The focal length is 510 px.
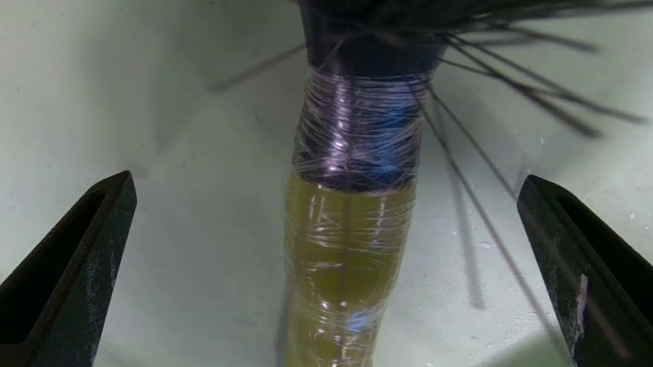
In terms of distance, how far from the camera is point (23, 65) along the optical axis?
11.3 centimetres

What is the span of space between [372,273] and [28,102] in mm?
91

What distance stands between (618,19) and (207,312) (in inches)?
4.99

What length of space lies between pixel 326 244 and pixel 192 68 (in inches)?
1.98

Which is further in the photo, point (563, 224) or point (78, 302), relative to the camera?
point (563, 224)

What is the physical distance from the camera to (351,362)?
0.125 meters

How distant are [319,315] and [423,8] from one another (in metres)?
0.069

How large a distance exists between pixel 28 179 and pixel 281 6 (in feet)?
0.261

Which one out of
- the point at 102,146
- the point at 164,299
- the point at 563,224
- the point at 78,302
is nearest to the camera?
the point at 78,302

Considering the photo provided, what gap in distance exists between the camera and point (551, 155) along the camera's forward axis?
0.129 meters

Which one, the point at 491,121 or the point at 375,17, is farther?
the point at 491,121

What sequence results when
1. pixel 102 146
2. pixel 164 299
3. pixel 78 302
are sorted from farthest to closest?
1. pixel 164 299
2. pixel 102 146
3. pixel 78 302

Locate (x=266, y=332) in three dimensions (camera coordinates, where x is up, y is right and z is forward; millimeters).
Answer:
(-46, -19, 153)

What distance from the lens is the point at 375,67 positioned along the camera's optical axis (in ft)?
0.314

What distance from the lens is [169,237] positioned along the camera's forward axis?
0.447ft

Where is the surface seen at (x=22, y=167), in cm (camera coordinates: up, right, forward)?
(0.4, -7.9, 12.5)

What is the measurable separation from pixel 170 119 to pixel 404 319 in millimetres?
89

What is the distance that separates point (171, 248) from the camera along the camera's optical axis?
13.8cm

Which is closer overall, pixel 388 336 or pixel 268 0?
pixel 268 0

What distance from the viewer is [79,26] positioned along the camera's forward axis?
0.110 metres

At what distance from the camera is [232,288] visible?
145mm

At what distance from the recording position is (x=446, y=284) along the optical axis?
146 millimetres

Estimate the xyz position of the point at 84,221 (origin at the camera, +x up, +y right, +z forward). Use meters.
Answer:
(-0.007, -0.047, 0.093)
